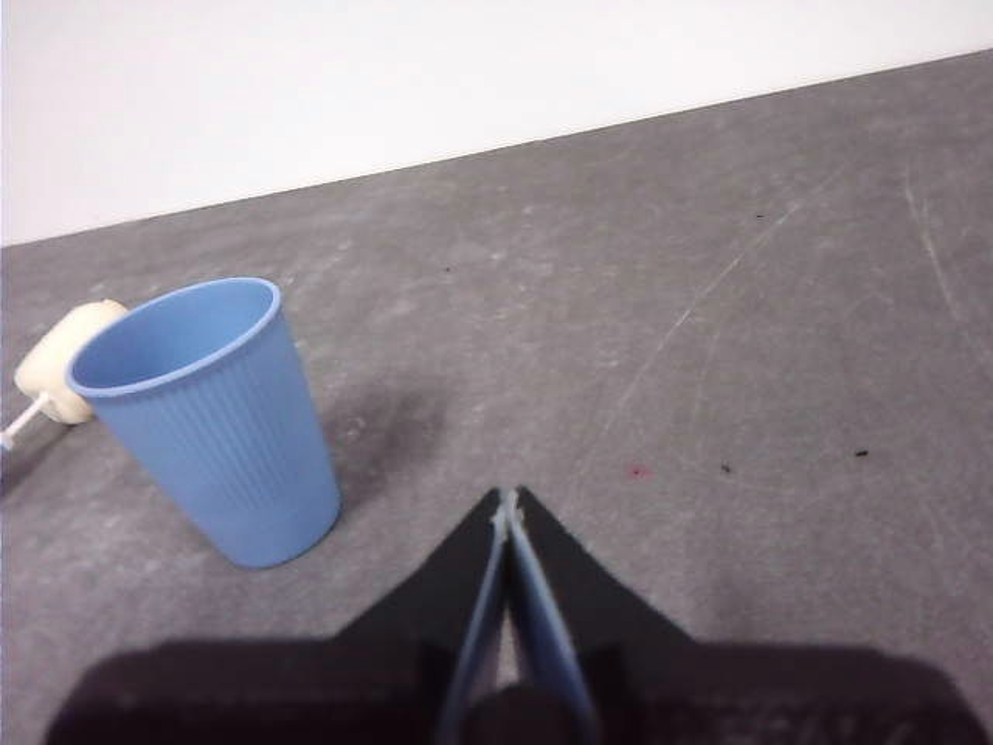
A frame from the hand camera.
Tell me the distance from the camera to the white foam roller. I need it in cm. 43.1 centimetres.
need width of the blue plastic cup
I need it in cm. roughly 7.1 centimetres
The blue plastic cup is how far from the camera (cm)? Roughly 24.5 centimetres from the viewpoint.
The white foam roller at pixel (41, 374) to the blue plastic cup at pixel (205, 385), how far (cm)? Looks like 26.0 centimetres.
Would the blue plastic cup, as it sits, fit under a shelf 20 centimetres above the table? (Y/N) Y
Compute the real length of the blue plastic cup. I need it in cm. 12.2 centimetres end to end.
